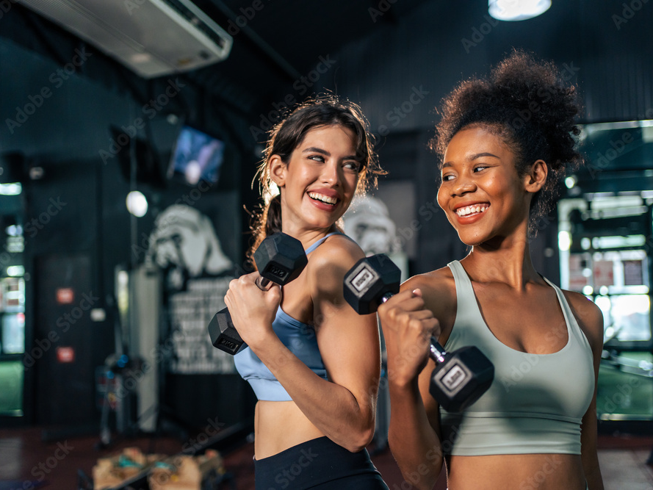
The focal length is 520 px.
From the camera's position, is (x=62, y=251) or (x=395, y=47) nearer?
(x=62, y=251)

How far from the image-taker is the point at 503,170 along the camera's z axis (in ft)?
3.70

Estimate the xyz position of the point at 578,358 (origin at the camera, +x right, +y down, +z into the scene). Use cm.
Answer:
(53, 24, 108)

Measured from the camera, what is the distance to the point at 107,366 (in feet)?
11.4

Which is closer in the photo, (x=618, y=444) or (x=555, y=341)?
(x=555, y=341)

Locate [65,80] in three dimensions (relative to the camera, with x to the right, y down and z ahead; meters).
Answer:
(-1.59, -1.00, 3.19)

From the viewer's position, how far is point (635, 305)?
5316mm

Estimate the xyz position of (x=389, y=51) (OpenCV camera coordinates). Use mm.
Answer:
(719, -2202, 5899)

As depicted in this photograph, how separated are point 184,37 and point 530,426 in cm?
346

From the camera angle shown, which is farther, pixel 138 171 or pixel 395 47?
pixel 395 47

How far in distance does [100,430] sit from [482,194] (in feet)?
10.3

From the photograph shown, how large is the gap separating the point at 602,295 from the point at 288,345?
521cm

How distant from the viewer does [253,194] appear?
606 centimetres

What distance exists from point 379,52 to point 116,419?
4603 millimetres

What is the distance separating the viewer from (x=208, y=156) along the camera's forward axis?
15.7 ft

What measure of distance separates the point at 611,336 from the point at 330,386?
521 centimetres

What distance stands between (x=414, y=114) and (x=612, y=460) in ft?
12.6

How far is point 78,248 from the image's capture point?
3.19 m

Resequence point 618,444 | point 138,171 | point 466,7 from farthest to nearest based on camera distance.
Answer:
point 466,7 > point 618,444 > point 138,171

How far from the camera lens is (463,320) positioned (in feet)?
3.47

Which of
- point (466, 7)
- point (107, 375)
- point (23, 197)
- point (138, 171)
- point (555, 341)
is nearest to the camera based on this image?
point (555, 341)

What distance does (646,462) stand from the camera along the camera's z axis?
14.0 ft

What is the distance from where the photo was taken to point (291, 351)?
1096 mm
